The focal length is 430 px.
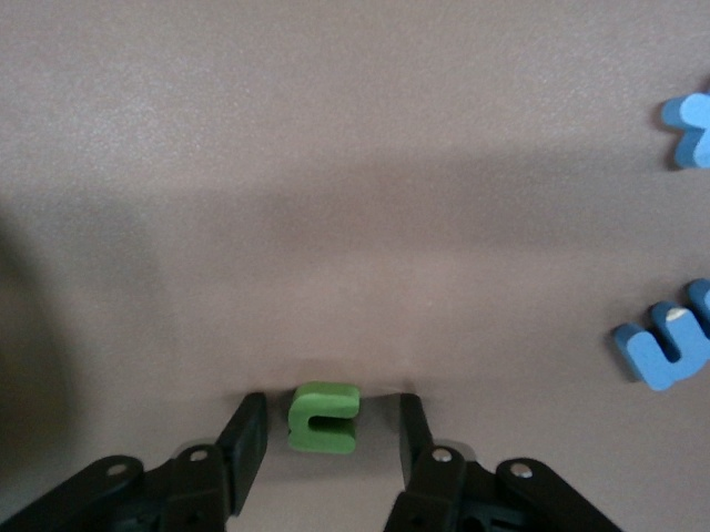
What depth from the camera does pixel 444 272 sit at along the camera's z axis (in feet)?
0.462

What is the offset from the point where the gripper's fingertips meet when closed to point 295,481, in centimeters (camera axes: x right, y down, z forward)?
(-1.3, 1.7, -0.3)

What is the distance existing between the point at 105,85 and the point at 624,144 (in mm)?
157

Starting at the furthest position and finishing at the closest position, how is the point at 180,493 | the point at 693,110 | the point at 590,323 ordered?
1. the point at 590,323
2. the point at 693,110
3. the point at 180,493

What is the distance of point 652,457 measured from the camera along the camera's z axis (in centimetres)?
15.8

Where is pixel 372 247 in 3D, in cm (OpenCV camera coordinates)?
(0.4, -0.7, 13.9)

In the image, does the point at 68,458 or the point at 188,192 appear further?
the point at 68,458

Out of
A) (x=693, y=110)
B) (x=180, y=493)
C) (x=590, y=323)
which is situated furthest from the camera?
(x=590, y=323)

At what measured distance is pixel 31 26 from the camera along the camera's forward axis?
123 millimetres

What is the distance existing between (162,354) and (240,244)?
4.9cm

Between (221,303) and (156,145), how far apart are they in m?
0.053

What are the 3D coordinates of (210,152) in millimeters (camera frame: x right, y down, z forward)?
(-46, -36, 132)

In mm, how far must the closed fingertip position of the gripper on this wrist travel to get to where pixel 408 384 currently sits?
38

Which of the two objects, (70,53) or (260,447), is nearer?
(70,53)

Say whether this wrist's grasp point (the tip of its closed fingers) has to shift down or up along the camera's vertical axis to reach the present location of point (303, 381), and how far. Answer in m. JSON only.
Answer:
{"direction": "up", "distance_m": 0.023}

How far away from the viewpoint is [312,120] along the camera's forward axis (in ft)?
0.424

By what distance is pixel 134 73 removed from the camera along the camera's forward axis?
0.414ft

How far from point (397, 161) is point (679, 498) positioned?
0.165 m

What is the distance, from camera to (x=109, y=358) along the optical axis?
0.486 feet

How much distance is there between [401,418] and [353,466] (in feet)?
0.103

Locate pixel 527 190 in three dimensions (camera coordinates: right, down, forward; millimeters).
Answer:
(53, -25, 134)

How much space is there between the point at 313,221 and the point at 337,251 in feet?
0.040

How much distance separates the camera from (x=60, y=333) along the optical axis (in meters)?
0.146

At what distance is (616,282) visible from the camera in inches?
5.56

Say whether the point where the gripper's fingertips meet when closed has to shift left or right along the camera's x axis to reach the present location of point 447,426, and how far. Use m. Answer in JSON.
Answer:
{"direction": "right", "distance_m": 0.043}

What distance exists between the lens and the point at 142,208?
13.6 centimetres
